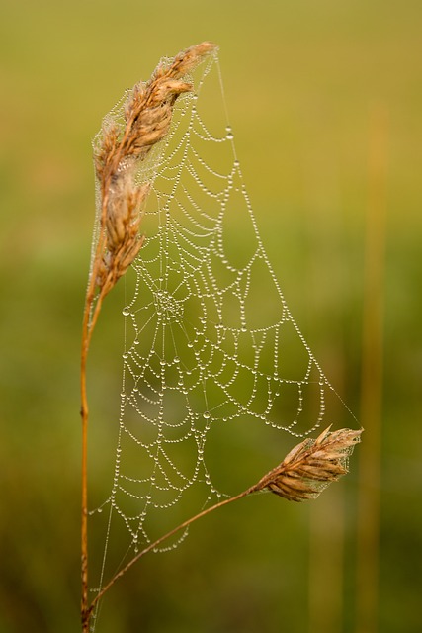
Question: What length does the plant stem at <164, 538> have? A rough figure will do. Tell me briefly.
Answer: 0.04 m, roughly.

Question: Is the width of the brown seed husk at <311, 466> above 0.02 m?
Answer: No

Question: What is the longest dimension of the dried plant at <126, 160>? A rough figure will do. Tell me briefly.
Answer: Looks like 0.04 m.

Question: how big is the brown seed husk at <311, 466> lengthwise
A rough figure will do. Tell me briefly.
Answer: 0.02 m.

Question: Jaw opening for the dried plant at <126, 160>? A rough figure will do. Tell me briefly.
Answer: roughly 0.01 m

